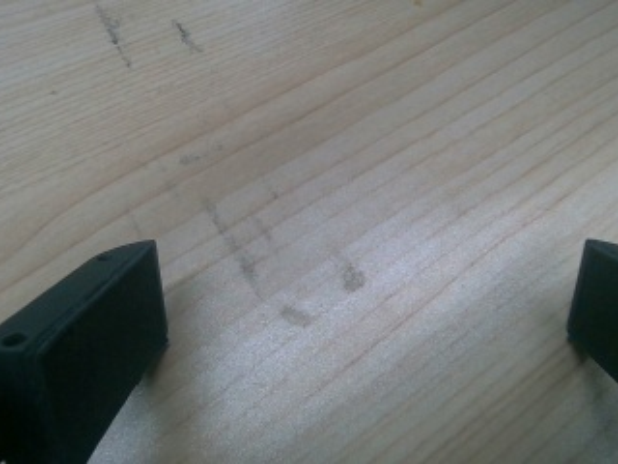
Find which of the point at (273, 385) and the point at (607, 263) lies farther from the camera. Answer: The point at (273, 385).
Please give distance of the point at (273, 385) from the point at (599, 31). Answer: Approx. 6.6 inches.
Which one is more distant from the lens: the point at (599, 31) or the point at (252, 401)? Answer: The point at (599, 31).
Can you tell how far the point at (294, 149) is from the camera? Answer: Approx. 5.1 inches.
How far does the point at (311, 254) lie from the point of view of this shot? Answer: Approx. 4.5 inches.
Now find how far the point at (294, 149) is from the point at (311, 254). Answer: Approx. 1.4 inches.
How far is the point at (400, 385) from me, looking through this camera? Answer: Approx. 4.0 inches.
